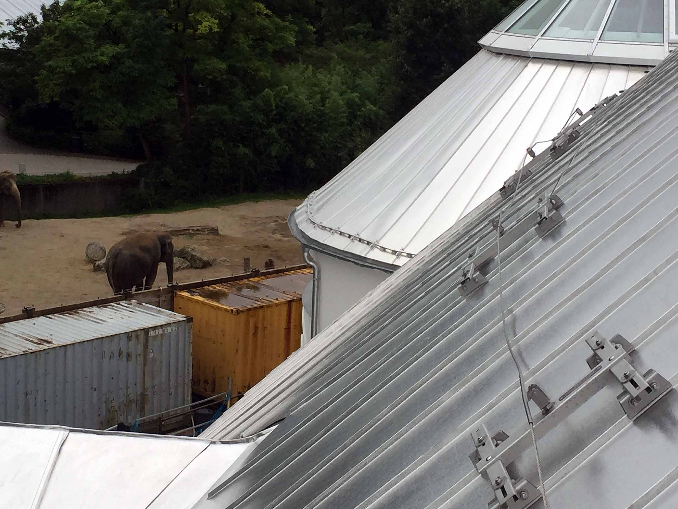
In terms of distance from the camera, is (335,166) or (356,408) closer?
(356,408)

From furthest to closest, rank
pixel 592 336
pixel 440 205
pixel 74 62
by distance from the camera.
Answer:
pixel 74 62 > pixel 440 205 > pixel 592 336

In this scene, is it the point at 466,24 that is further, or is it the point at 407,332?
the point at 466,24

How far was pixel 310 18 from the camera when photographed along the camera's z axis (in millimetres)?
52344

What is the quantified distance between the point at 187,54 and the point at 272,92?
440cm

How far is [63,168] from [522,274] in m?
34.1

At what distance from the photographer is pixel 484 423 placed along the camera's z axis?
3.44 m

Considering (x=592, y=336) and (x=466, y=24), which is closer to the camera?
(x=592, y=336)

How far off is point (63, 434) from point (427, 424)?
2384 mm

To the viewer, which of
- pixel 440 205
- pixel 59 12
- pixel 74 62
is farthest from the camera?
pixel 59 12

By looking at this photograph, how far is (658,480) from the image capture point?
2521mm

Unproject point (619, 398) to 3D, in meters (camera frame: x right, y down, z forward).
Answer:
(0.99, 0.51, 2.87)

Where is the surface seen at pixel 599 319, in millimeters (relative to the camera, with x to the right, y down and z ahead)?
(1139, 286, 3547)

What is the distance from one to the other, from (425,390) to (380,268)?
6028mm

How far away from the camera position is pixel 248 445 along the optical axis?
5.39m

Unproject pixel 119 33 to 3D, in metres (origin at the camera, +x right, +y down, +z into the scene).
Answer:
(-9.02, -9.09, 33.41)

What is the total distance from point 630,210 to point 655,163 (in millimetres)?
618

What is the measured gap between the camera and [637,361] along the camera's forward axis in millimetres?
2990

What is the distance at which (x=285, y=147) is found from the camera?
122 ft

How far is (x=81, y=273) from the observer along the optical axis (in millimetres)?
23469

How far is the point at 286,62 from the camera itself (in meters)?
46.1

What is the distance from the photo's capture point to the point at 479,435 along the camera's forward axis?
10.4 feet

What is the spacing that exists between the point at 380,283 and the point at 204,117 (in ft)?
87.1
